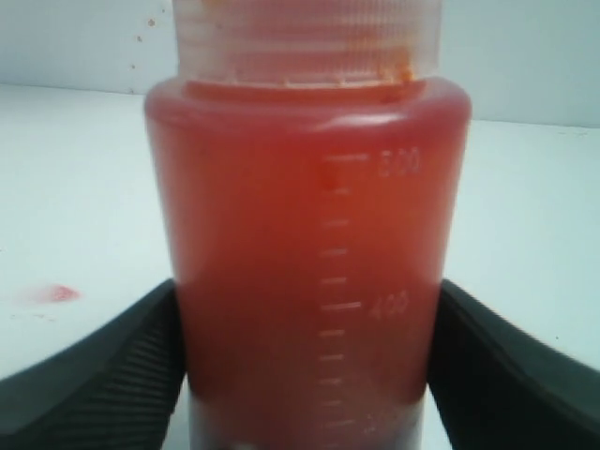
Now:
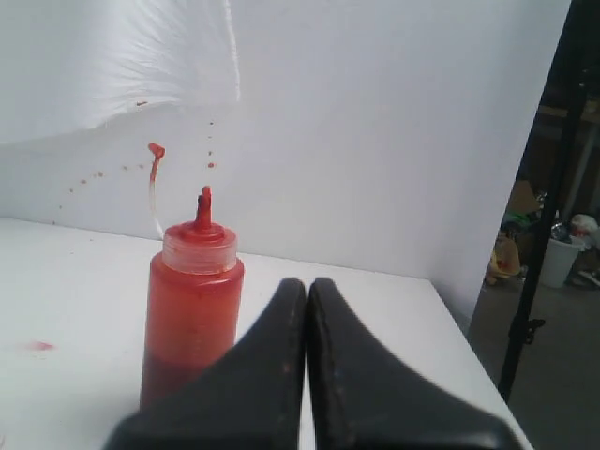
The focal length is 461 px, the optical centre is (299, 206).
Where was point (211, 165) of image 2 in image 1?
out of view
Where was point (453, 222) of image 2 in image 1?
out of view
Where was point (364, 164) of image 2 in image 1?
out of view
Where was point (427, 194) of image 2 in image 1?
out of view
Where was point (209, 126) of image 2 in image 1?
out of view
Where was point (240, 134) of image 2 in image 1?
out of view
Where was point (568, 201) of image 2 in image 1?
out of view
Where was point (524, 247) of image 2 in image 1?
out of view
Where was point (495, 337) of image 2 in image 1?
out of view
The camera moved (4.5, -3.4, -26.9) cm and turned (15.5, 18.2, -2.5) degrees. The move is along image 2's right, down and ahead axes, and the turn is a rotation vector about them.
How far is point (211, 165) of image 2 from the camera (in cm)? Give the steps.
Same point in image 1: out of view, so can't triangulate
Depth ≈ 70.6 cm
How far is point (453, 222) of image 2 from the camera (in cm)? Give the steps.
Same point in image 1: out of view, so can't triangulate
Depth ≈ 72.1 cm
